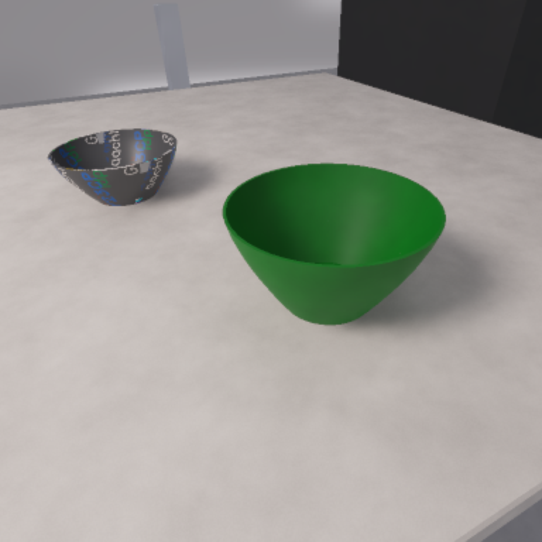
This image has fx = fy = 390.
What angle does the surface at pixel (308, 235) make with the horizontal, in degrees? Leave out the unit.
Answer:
61
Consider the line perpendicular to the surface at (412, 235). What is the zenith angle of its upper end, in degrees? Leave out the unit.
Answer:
66
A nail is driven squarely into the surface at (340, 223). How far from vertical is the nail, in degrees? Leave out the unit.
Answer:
62
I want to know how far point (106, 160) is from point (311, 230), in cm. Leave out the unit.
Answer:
31.1
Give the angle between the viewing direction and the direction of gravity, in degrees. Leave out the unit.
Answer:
54
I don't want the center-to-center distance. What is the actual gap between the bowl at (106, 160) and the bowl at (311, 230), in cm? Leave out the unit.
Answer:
15.7
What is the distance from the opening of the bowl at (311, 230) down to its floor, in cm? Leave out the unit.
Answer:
7.6
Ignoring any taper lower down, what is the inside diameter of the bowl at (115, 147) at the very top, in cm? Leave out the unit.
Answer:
13.4
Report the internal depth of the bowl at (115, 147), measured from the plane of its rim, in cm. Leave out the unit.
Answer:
5.2
